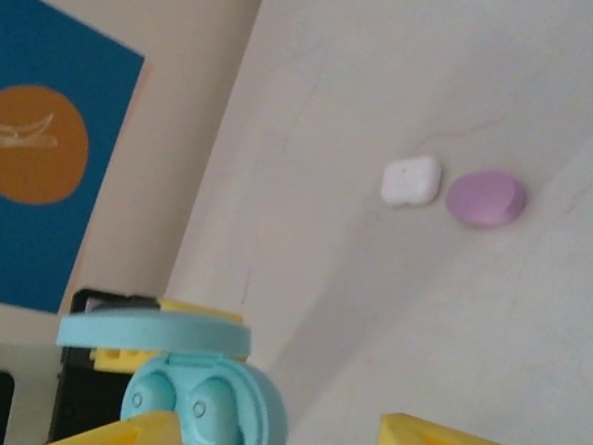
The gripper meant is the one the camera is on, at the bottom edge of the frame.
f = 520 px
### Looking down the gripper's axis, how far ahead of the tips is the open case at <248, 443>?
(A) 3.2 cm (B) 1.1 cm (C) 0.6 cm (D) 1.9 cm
(A)

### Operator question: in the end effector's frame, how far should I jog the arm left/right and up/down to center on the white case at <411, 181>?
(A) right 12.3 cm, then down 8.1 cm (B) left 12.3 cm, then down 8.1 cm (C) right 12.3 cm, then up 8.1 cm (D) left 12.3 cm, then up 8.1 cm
(A)

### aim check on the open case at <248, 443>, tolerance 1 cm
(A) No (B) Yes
(A)

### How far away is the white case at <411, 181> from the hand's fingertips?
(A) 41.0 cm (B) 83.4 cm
(A)

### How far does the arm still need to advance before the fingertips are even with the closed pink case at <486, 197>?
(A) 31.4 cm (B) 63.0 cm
(A)

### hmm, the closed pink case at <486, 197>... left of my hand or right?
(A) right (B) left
(A)

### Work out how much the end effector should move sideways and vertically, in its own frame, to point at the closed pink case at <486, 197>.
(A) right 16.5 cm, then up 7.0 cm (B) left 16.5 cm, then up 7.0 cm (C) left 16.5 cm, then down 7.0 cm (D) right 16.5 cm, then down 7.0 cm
(D)

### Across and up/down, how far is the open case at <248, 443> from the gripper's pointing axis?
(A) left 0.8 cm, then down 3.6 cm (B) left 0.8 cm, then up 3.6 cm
(A)

